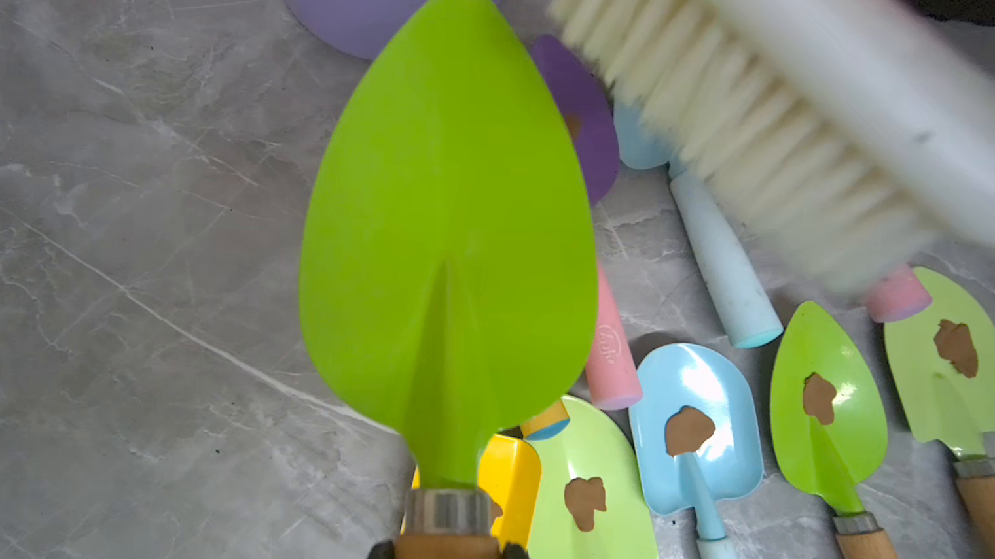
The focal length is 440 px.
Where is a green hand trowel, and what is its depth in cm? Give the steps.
Location: (449, 218)
Endpoints: (308, 351), (588, 351)
Apparent size = 588 - 308 = 280 px
Real size ≈ 6.5 cm
Depth = focal length · real size / apparent size = 440 · 6.5 / 280 = 10.2 cm
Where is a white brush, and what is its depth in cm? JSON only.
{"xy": [850, 138], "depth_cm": 6.7}
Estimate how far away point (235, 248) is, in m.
0.268
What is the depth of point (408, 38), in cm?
9.9
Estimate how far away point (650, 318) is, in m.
0.266
